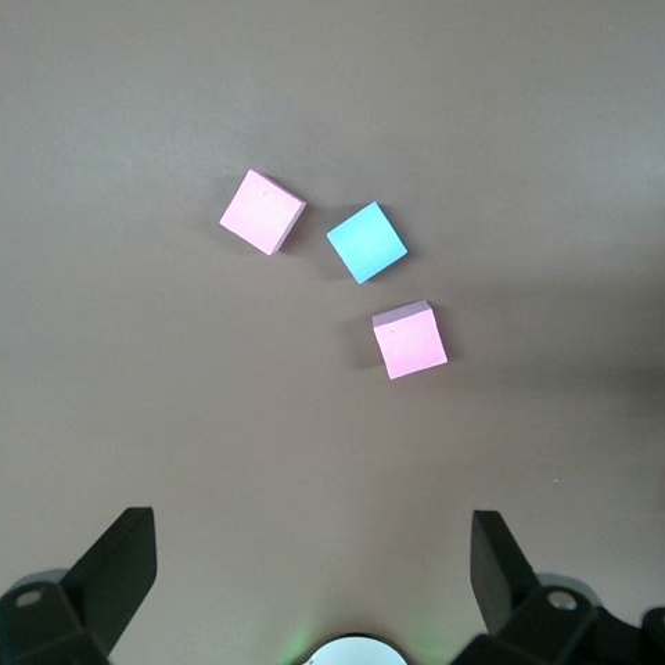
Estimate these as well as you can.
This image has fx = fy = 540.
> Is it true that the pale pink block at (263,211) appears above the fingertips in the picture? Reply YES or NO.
YES
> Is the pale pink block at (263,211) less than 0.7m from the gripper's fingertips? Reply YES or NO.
YES
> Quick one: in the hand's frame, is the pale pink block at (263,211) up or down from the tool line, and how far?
up: 0.156m
